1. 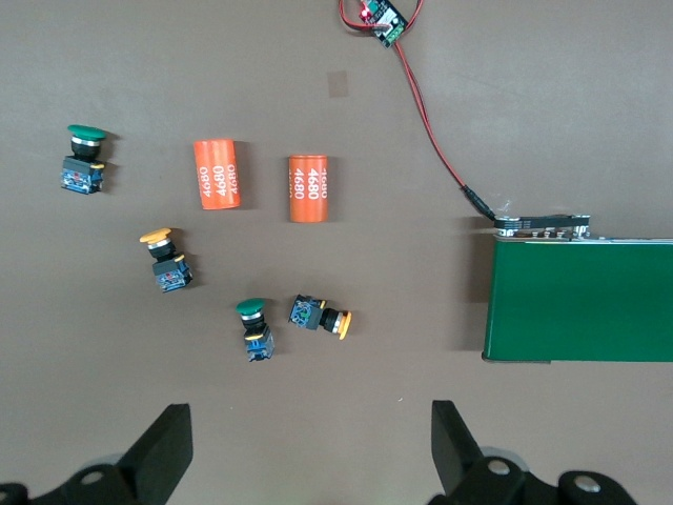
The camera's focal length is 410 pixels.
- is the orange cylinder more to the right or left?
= left
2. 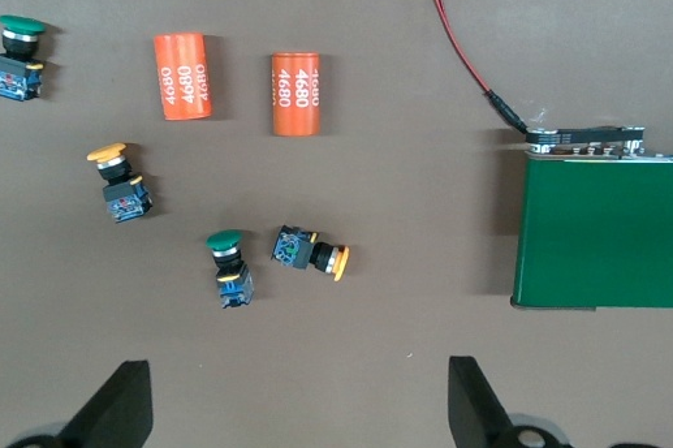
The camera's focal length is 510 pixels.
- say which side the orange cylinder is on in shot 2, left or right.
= left
